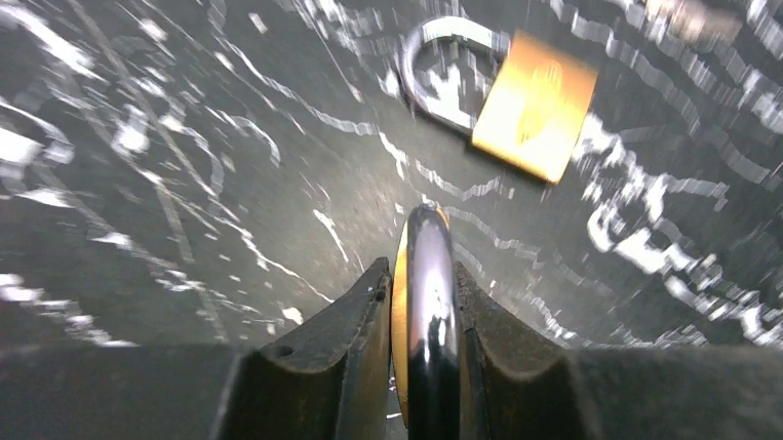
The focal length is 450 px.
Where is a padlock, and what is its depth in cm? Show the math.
Pixel: (523, 130)
Opposite edges: (403, 42), (580, 130)
Span in pixels = √((580 − 403)² + (130 − 42)²) = 198 px
Physical span ≈ 10.1 cm
Distance from the camera = focal length × physical span ÷ span in pixels = 450 × 10.1 ÷ 198 = 23.0 cm
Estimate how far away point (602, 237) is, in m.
0.235
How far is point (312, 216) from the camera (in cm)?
20.9
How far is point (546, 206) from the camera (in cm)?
23.3
